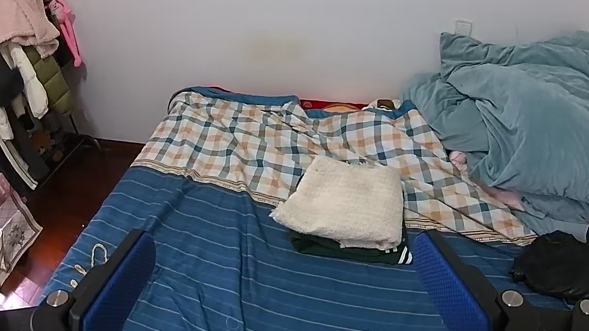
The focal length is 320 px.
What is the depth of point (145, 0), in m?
1.256
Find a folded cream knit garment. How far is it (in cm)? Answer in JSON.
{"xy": [345, 210], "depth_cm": 80.2}
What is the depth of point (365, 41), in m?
1.226
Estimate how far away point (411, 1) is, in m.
1.090
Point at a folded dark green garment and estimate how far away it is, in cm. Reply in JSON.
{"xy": [358, 254], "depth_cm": 77.7}
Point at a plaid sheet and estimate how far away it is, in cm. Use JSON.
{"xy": [259, 144], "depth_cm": 115.9}
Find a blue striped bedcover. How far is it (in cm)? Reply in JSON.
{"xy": [259, 330], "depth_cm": 62.9}
